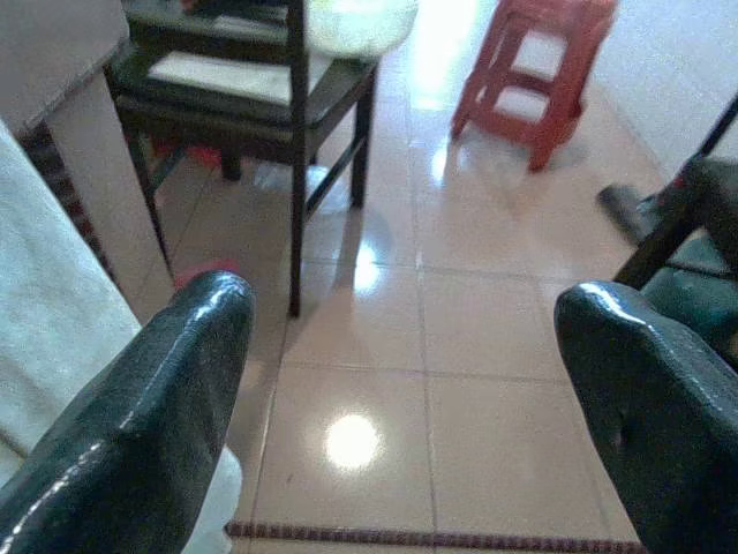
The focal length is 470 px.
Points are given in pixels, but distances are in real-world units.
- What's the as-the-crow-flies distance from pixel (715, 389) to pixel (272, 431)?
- about 849 mm
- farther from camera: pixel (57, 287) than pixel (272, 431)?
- nope
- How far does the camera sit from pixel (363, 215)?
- about 1229 mm
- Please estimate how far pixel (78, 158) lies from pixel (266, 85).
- about 458 mm
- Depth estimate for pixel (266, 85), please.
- about 722 mm
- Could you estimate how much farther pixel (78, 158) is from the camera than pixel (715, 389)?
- about 259 mm
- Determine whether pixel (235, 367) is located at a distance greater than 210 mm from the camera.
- nope
